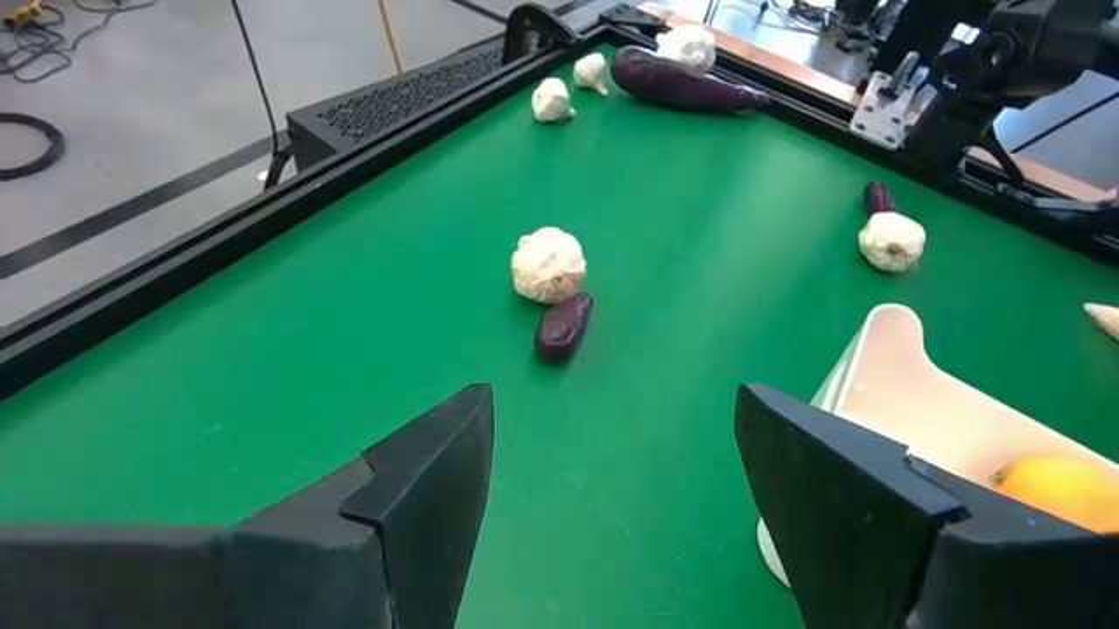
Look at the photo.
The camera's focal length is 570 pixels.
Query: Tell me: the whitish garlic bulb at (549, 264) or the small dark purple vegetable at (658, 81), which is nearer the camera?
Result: the whitish garlic bulb
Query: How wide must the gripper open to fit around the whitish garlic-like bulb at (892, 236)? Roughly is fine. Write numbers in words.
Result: four centimetres
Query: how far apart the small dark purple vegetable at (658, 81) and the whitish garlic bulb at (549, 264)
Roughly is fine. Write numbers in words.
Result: thirty centimetres
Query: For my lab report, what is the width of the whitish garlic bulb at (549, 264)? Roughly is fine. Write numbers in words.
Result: four centimetres
